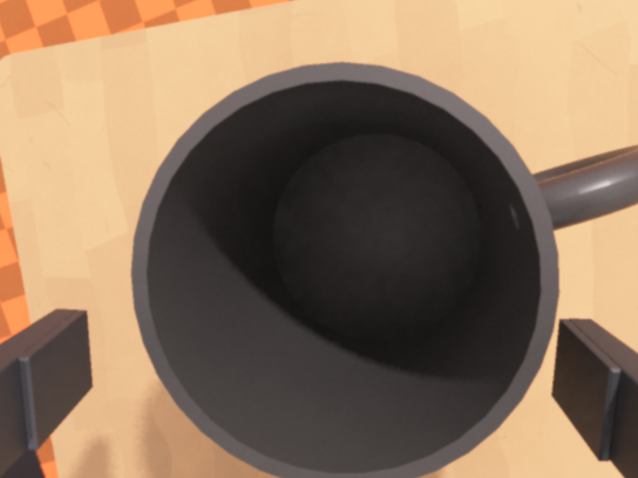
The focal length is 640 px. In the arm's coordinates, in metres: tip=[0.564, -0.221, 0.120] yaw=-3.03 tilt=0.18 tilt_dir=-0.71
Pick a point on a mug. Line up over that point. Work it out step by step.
Mug: pixel (359, 271)
Where the gripper would land: (357, 293)
Error right in the image ~ 0.001 m
Error up in the image ~ 0.008 m
Image right, in the arm's axes = (cos(yaw), sin(yaw)) = (cos(-3.03), sin(-3.03)) = (-0.994, -0.111)
Image up, in the arm's axes = (-sin(yaw), cos(yaw)) = (0.111, -0.994)
Move = error right * image right + error up * image up = 0.001 * (-0.994, -0.111) + 0.008 * (0.111, -0.994) = (0.000, -0.008) m
Target = tip + move = (0.564, -0.221) + (0.000, -0.008) = (0.564, -0.229) m
Length of the move = sqrt(0.000**2 + (-0.008)**2) = 0.008 m
Lined up before moving (within 0.02 m)? 0.008 < 0.02, so yes
